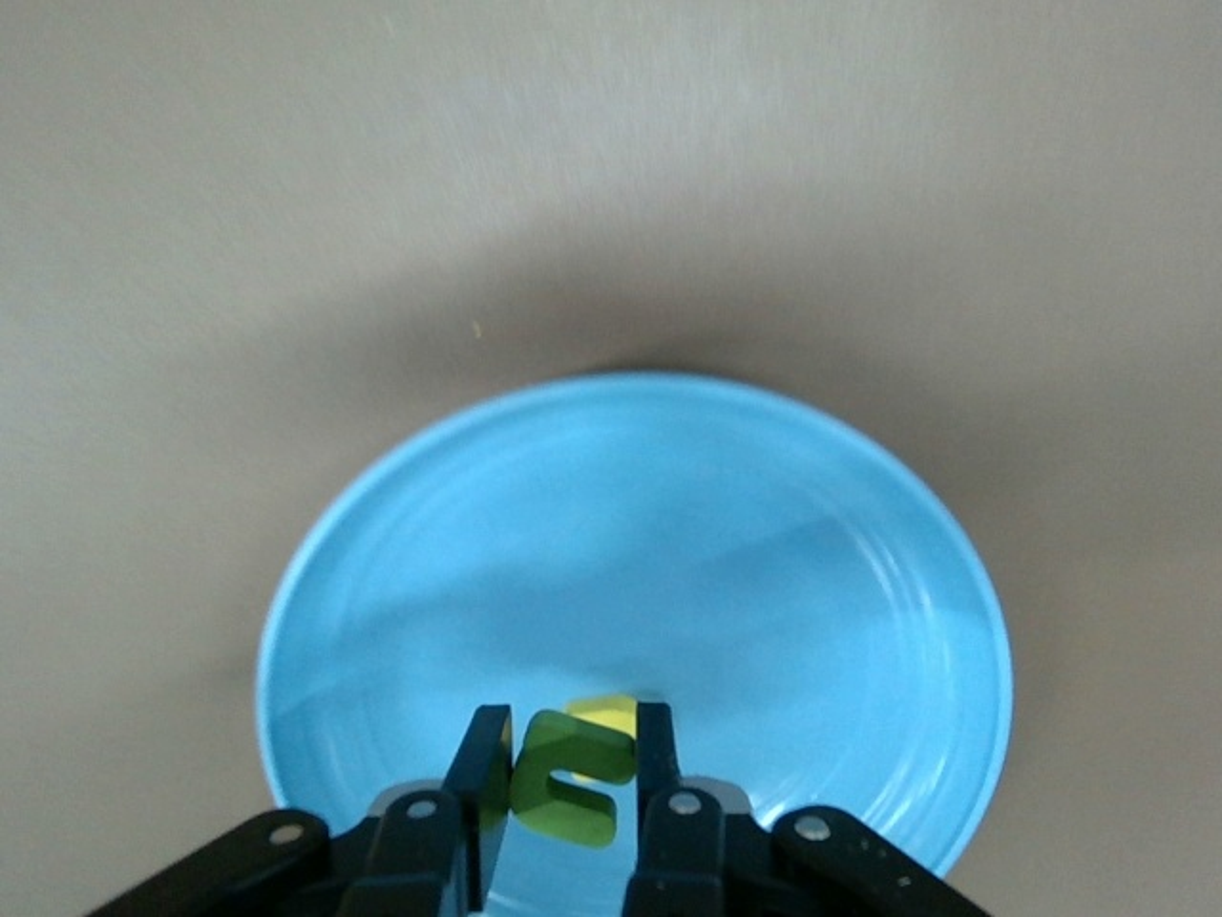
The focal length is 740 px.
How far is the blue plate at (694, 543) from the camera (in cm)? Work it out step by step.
Real size ≈ 18.1 cm
Edges: (281, 586), (1005, 637)
Apparent size = √((1005 - 281)² + (637 - 586)²) = 726 px
Distance from the camera = focal length × real size / apparent size = 740 × 18.1 / 726 = 18.4 cm
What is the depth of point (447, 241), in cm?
18.0
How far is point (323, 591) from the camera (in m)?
0.192
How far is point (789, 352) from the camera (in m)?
0.189
